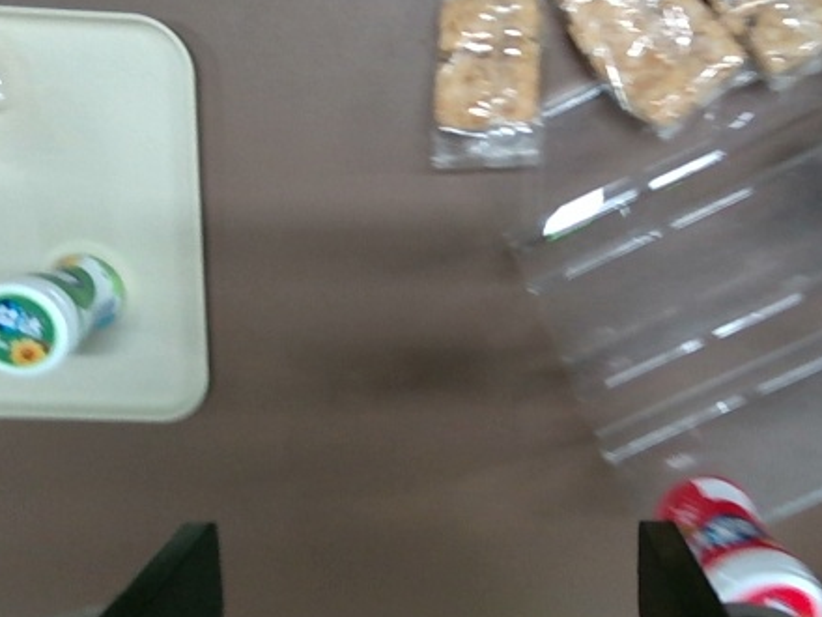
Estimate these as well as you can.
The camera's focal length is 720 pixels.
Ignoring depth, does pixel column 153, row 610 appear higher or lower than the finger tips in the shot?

lower

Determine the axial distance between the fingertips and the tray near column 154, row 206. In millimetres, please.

321 mm

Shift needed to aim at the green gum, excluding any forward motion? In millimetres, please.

left by 236 mm / up by 2 mm

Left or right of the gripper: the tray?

left

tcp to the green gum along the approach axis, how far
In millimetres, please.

243 mm

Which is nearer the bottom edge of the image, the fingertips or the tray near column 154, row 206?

the fingertips

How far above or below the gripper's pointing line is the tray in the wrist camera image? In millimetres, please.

up by 61 mm

